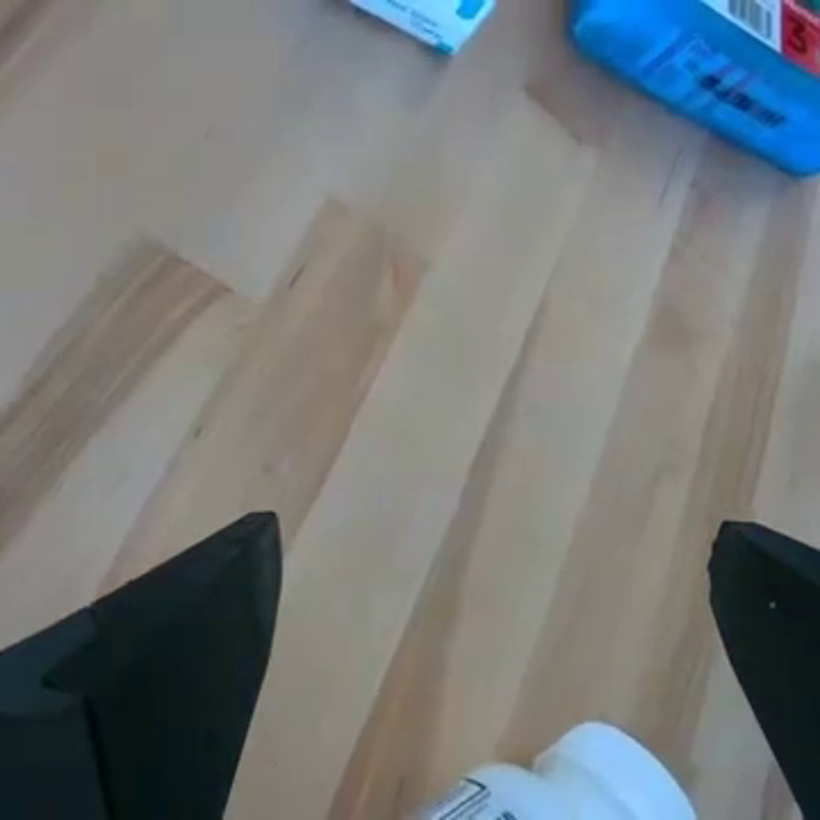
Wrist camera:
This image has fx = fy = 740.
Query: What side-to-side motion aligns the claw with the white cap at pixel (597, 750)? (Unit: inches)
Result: Right 1.4 inches.
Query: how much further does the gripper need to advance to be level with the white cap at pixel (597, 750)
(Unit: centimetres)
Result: 6.6 centimetres.
